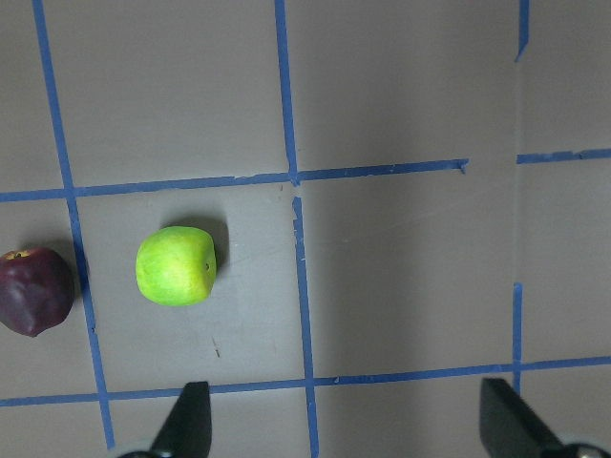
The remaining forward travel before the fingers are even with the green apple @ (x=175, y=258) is 0.254 m.
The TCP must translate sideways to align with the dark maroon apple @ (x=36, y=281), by 0.279 m left.
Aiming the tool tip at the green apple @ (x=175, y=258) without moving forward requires 0.138 m left and 0.003 m up.
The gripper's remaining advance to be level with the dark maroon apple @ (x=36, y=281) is 0.267 m.
